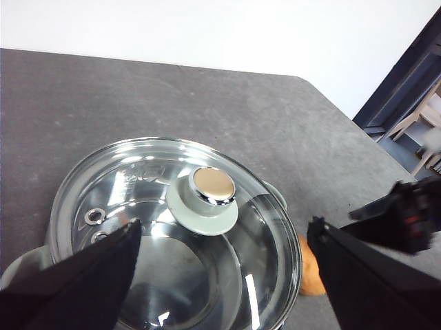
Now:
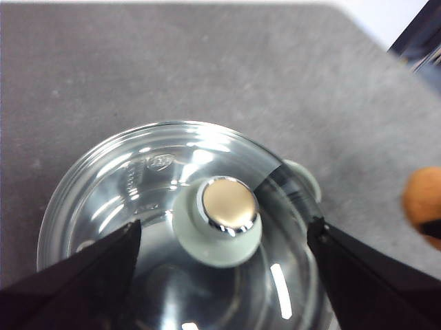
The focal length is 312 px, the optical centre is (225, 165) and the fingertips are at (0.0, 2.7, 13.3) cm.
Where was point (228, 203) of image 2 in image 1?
[213, 184]
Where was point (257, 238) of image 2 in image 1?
[234, 216]
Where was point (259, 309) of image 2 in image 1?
[232, 308]
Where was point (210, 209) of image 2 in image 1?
[200, 186]
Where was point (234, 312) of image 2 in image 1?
[210, 312]
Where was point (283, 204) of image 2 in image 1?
[252, 211]
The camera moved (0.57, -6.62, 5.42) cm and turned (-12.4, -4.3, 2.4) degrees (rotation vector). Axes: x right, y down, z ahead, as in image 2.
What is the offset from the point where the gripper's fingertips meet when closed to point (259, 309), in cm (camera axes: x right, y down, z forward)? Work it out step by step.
Match in image 1: (232, 308)
Lens distortion: small
Corrected for the turn = (232, 308) rotated by (12.4, 4.3, -2.4) degrees = (259, 232)
Disparity in y = 232 - 309 = -77 px
Pixels from centre = 232 - 165 = 67 px
Depth = (focal length * move down - pixels from centre * move ahead) / disparity = (312 * (-6.62) - 67 * 5.42) / (-77) = (-2065.44 - 363.14) / (-77) = -2428.58 / (-77) = 31.5 cm
Right of the camera = (x - centre x) * depth / focal length = (259 - 225) * 31.5 / 312 = 3.4 cm
Down from the camera = (y - centre y) * depth / focal length = (309 - 165) * 31.5 / 312 = 14.5 cm
From the fingertips = (right, down, depth) - fingertips = (3.4, 14.5, 31.5) - (0.0, 2.7, 13.3) = (3.4, 11.8, 18.2) cm
Between the fingers? no
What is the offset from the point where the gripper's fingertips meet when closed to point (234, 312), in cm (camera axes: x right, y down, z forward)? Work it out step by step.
Match in image 1: (210, 312)
Lens distortion: small
Corrected for the turn = (210, 312) rotated by (12.4, 4.3, -2.4) degrees = (238, 236)
Disparity in y = 236 - 312 = -76 px
Pixels from centre = 236 - 165 = 71 px
Depth = (focal length * move down - pixels from centre * move ahead) / disparity = (312 * (-6.62) - 71 * 5.42) / (-76) = (-2065.44 - 384.82) / (-76) = -2450.26 / (-76) = 32.2 cm
Right of the camera = (x - centre x) * depth / focal length = (234 - 225) * 32.2 / 312 = 0.9 cm
Down from the camera = (y - centre y) * depth / focal length = (312 - 165) * 32.2 / 312 = 15.2 cm
From the fingertips = (right, down, depth) - fingertips = (0.9, 15.2, 32.2) - (0.0, 2.7, 13.3) = (0.9, 12.5, 18.9) cm
Between the fingers? no
